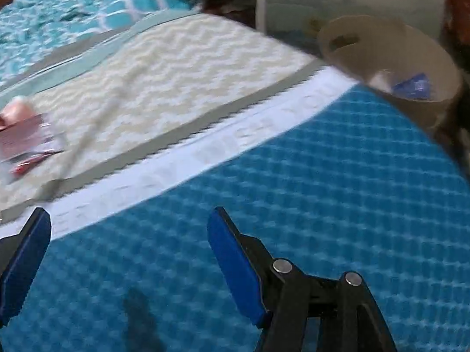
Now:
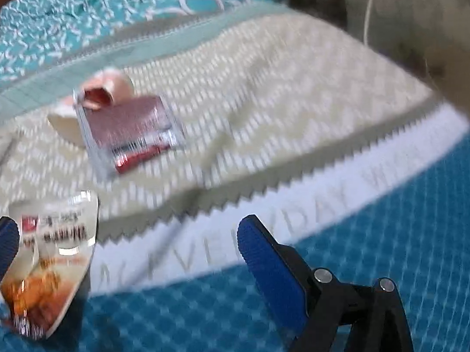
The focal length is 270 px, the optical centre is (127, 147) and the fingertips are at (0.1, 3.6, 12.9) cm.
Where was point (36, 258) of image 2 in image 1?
out of view
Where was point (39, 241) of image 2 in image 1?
out of view
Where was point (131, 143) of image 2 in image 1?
[23, 153]
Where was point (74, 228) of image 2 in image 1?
out of view
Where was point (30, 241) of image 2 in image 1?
out of view
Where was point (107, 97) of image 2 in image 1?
[4, 121]
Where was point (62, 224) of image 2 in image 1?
out of view
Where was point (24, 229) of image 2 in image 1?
out of view
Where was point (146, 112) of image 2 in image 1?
[34, 128]
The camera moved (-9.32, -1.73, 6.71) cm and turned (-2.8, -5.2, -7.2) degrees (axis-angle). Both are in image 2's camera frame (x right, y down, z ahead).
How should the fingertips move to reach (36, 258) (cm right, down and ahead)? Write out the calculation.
Same point in image 1: out of view, so can't triangulate
Estimated depth ≈ 17.3 cm
Right of the camera ≈ -6.5 cm
Down from the camera ≈ 8.0 cm
From the fingertips = (right, down, depth) − fingertips = (-6.5, 8.0, 17.3) − (0.1, 3.6, 12.9) = (-6.6, 4.4, 4.4) cm
Between the fingers? no
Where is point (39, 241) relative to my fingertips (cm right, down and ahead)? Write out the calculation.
Same point in image 1: out of view, so can't triangulate
Estimated depth ≈ 18.7 cm
Right of the camera ≈ -6.6 cm
Down from the camera ≈ 7.1 cm
From the fingertips = (right, down, depth) − fingertips = (-6.6, 7.1, 18.7) − (0.1, 3.6, 12.9) = (-6.7, 3.5, 5.8) cm
Between the fingers? no
